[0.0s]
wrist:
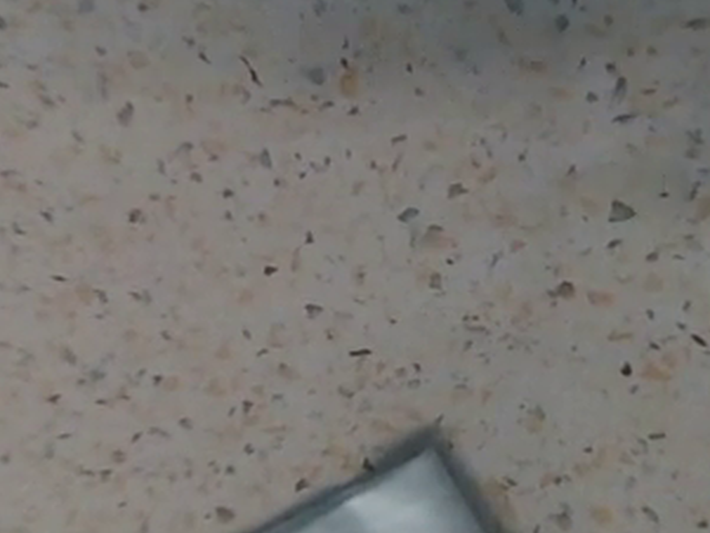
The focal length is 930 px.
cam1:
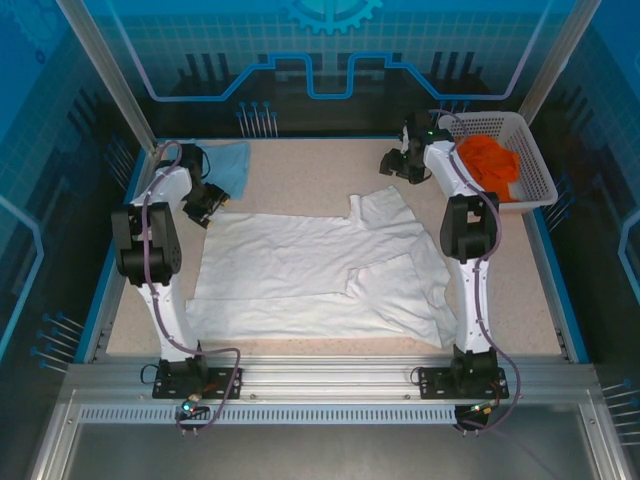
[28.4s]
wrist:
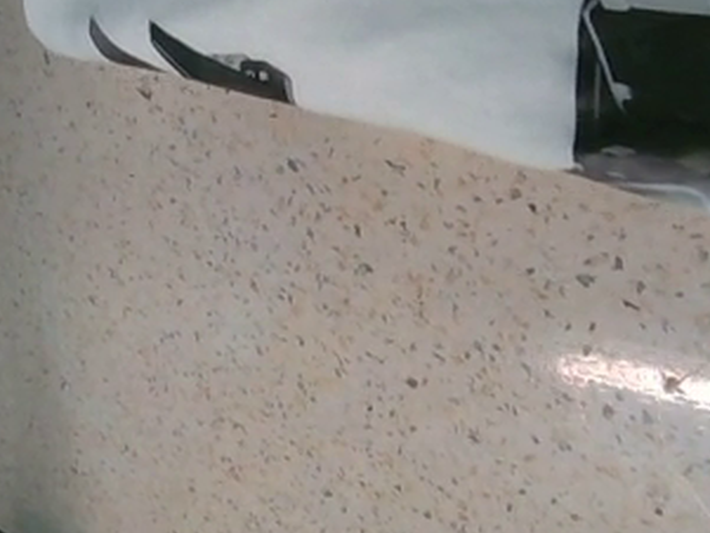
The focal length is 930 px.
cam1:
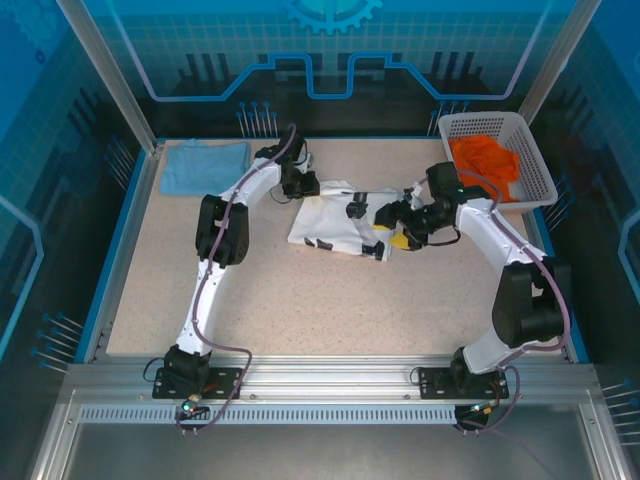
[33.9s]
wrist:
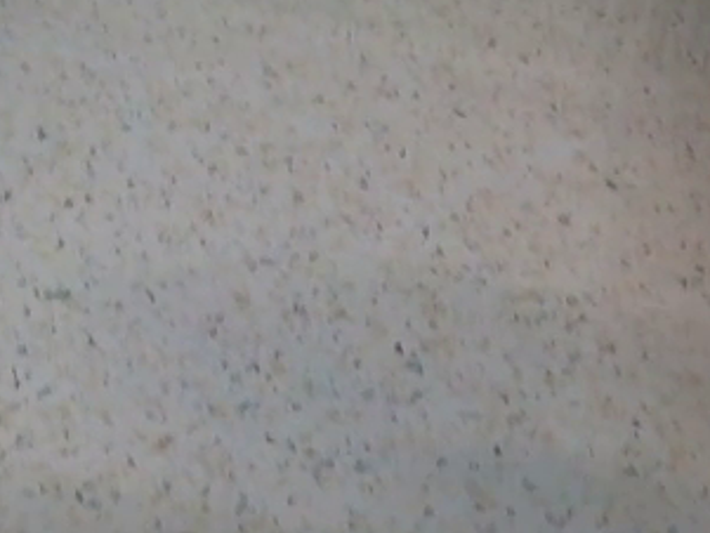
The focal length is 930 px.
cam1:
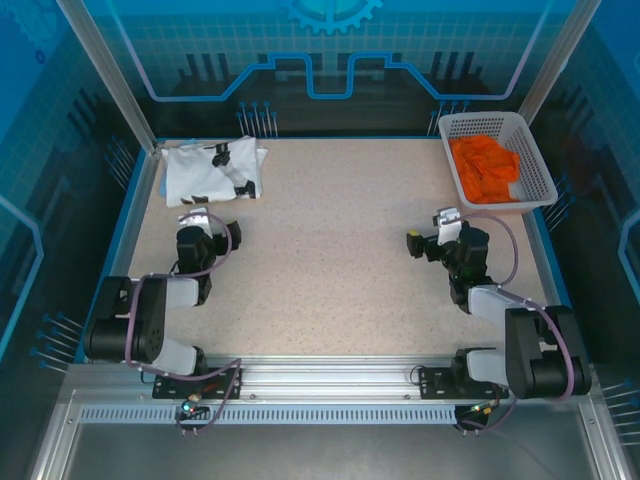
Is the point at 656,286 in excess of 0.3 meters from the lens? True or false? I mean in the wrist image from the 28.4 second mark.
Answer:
False
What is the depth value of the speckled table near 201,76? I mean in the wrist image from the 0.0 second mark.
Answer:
About 0.157 meters.
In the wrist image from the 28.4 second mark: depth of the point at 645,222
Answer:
It's roughly 0.210 meters from the lens.
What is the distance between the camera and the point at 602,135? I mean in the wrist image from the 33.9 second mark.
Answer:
Depth: 0.334 meters.
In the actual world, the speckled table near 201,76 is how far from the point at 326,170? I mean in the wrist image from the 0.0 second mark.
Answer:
That's roughly 0.028 meters.
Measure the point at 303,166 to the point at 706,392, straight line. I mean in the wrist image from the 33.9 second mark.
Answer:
About 0.138 meters apart.
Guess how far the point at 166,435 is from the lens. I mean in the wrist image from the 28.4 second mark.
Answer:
Somewhere near 0.388 meters.
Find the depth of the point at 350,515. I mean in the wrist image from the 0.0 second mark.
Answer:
Depth: 0.155 meters.
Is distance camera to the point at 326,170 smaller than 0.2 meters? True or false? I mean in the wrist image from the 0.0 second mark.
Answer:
True
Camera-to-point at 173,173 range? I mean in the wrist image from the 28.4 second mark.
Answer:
Close to 0.322 meters.
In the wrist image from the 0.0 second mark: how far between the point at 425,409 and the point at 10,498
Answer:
They're about 0.082 meters apart.
